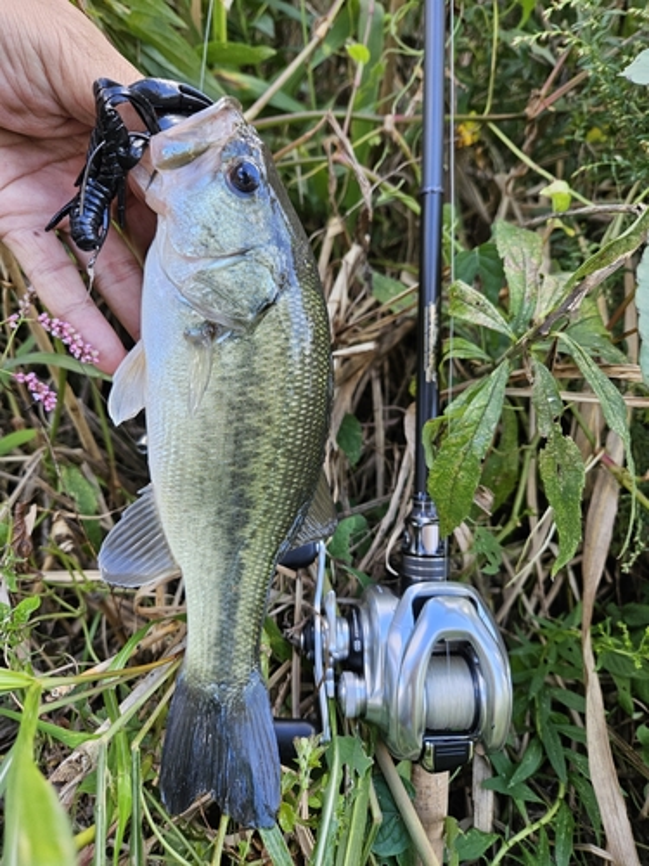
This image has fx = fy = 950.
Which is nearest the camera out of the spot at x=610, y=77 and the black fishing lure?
black fishing lure
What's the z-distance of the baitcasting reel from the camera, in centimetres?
41.0
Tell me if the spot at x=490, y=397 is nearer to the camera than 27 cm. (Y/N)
N
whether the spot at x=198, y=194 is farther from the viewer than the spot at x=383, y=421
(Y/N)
N
